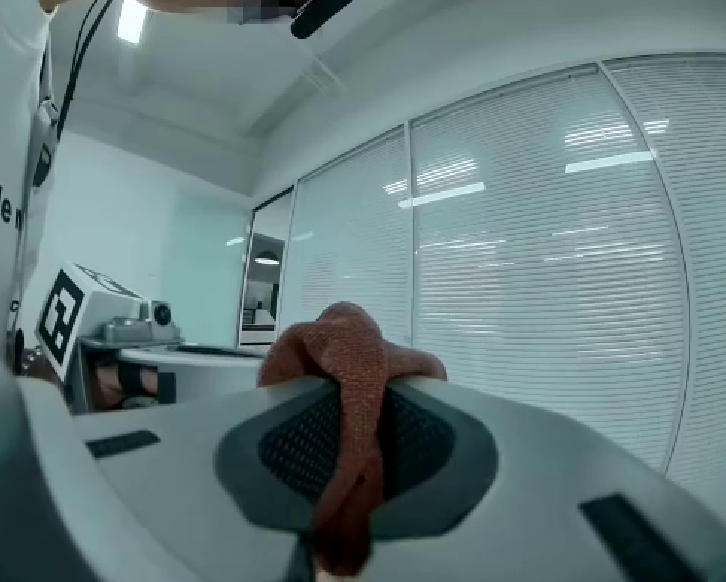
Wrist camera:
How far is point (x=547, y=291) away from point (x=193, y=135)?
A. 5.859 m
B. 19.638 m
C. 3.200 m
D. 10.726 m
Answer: C
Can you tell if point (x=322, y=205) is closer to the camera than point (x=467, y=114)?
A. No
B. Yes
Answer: A
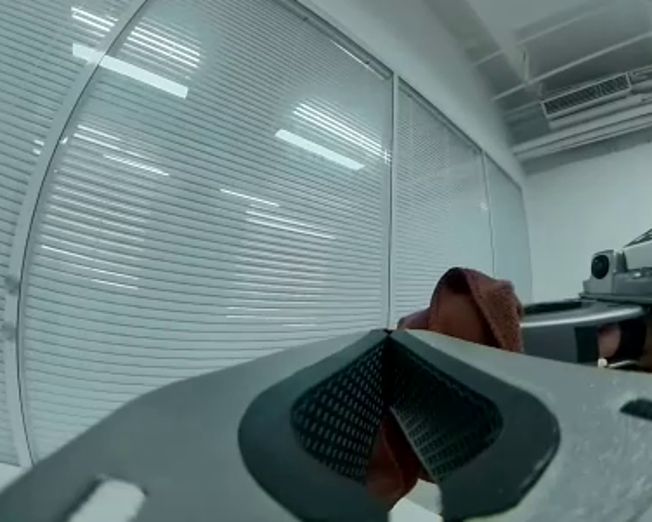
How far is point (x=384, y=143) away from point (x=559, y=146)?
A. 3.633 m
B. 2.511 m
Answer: B
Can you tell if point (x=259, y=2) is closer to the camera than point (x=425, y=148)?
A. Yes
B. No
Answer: A
